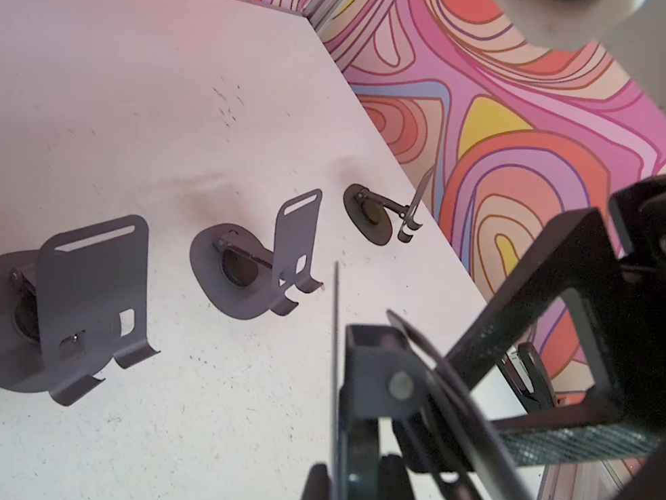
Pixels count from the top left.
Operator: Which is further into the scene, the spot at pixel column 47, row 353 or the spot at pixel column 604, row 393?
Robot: spot at pixel column 47, row 353
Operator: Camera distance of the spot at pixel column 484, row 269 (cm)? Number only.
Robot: 74.7
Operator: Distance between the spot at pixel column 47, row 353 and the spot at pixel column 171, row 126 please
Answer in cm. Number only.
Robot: 25.3
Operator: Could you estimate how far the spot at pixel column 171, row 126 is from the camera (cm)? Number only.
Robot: 42.0
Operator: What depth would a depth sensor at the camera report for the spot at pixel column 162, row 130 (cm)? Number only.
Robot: 40.9
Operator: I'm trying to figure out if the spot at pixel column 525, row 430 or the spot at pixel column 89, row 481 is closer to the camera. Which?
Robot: spot at pixel column 525, row 430
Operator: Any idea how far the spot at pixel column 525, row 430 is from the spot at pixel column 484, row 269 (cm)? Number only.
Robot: 64.4
